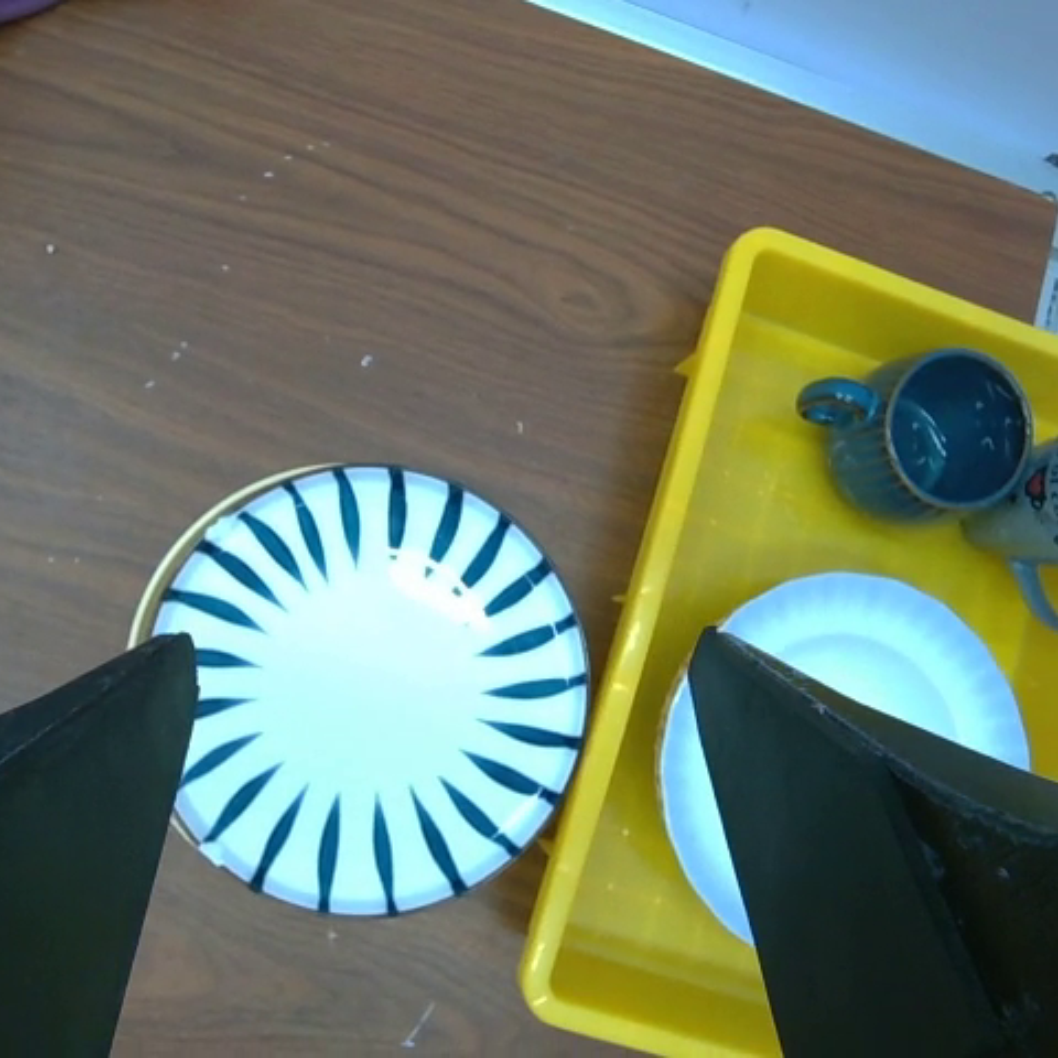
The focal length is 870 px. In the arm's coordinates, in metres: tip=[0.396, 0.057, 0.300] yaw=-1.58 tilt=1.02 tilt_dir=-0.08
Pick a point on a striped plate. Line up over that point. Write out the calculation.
Striped plate: pixel (395, 662)
Where the gripper would land: (383, 660)
Error right in the image ≈ 0.006 m
Error up in the image ≈ -0.001 m
Image right, in the arm's axes = (cos(yaw), sin(yaw)) = (cos(-1.58), sin(-1.58)) = (-0.009, -1.000)
Image up, in the arm's axes = (-sin(yaw), cos(yaw)) = (1.000, -0.009)
Move = error right × image right + error up × image up = 0.006 × (-0.009, -1.000) + (-0.001) × (1.000, -0.009) = (-0.001, -0.006) m
Goal = tip + move = (0.396, 0.057) + (-0.001, -0.006) = (0.395, 0.051) m
Distance to move = √((-0.001)² + (-0.006)²) = 0.006 m
Lined up to begin with (within 0.02 m)? 0.006 < 0.02, so yes
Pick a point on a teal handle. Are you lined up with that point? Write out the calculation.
Teal handle: pixel (832, 402)
Where the gripper would land: (383, 660)
Error right in the image ≈ 0.214 m
Error up in the image ≈ 0.122 m
Image right, in the arm's axes = (cos(yaw), sin(yaw)) = (cos(-1.58), sin(-1.58)) = (-0.009, -1.000)
Image up, in the arm's axes = (-sin(yaw), cos(yaw)) = (1.000, -0.009)
Move = error right × image right + error up × image up = 0.214 × (-0.009, -1.000) + 0.122 × (1.000, -0.009) = (0.120, -0.215) m
Goal = tip + move = (0.396, 0.057) + (0.120, -0.215) = (0.516, -0.158) m
Distance to move = √(0.120² + (-0.215)²) = 0.246 m
Lined up (within 0.02 m)? 0.246 ≥ 0.02, so no
